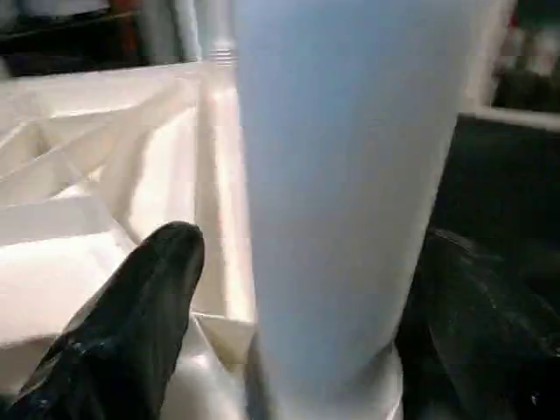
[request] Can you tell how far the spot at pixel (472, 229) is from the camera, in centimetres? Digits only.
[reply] 24.2
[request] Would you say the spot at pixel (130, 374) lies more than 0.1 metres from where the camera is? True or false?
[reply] False
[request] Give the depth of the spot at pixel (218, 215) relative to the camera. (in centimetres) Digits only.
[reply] 24.4
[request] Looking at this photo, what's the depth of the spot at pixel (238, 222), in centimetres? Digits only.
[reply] 23.9
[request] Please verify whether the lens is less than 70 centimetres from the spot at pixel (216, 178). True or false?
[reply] True
